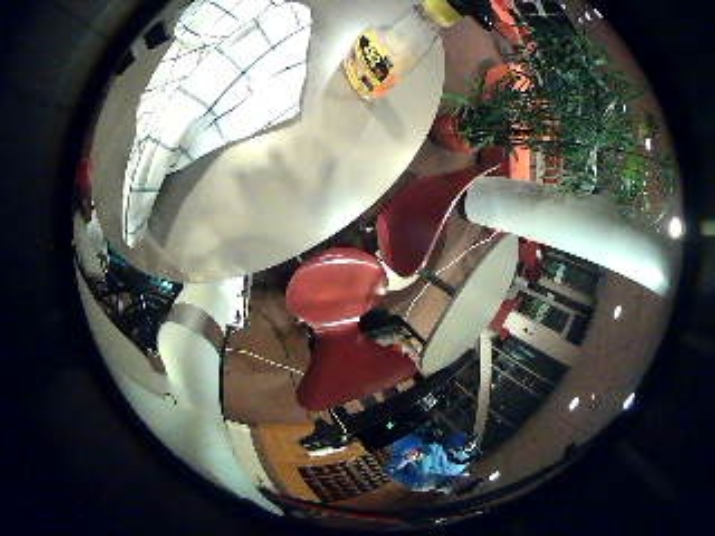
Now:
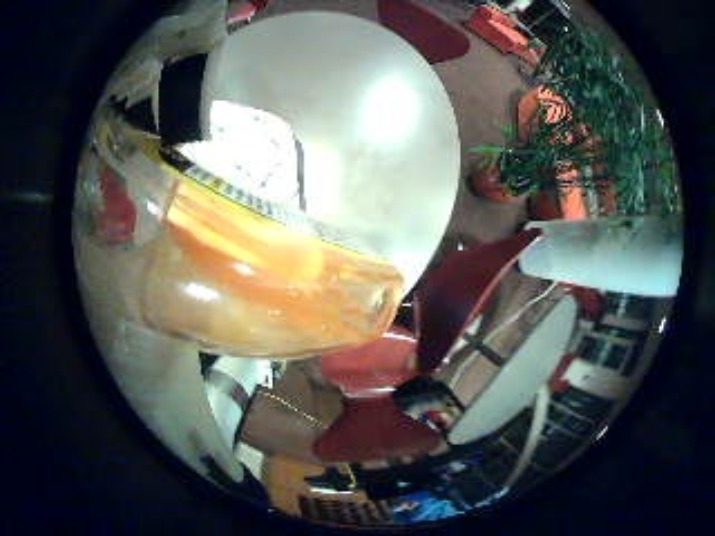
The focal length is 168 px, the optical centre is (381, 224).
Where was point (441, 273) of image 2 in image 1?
[405, 194]
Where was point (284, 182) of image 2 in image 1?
[294, 52]
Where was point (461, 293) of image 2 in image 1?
[429, 204]
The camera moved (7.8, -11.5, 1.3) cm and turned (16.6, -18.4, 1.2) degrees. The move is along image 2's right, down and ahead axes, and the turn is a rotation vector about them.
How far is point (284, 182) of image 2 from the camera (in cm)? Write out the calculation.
Same point in image 1: (294, 52)
Lens distortion: too large to triangulate
Depth by eye ≈ 21.7 cm
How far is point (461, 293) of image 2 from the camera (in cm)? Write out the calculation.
Same point in image 1: (429, 204)
Lens distortion: too large to triangulate
Depth by eye ≈ 39.8 cm
